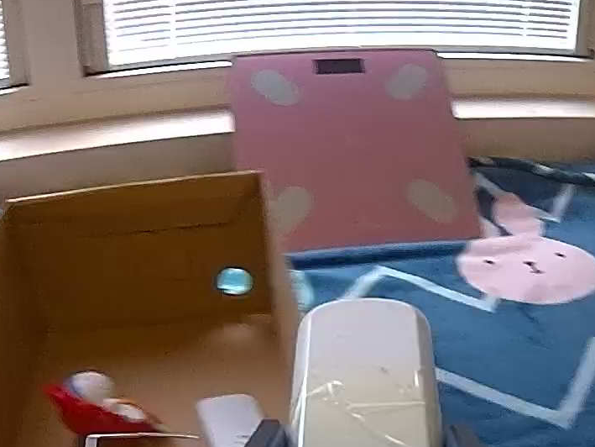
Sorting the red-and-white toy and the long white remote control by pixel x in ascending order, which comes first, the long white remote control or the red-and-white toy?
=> The red-and-white toy
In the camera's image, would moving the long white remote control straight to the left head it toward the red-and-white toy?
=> Yes
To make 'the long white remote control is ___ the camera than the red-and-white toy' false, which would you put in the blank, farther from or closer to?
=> Farther from
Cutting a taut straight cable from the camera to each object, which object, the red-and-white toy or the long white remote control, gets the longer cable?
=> The red-and-white toy
